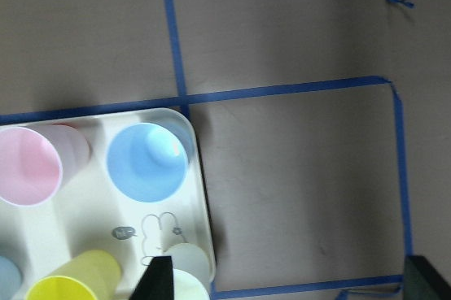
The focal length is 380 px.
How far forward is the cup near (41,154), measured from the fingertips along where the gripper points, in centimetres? Estimated 21.1 cm.
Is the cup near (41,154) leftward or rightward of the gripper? Left, as far as I can tell.
